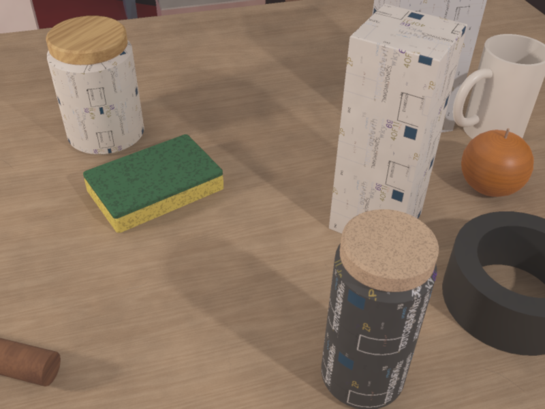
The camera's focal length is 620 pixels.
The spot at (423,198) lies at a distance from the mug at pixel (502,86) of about 0.158 m.
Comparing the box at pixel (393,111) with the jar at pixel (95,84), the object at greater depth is the jar.
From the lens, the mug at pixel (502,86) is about 0.624 m away.
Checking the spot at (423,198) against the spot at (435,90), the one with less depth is the spot at (435,90).
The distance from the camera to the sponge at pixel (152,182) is 0.580 m.
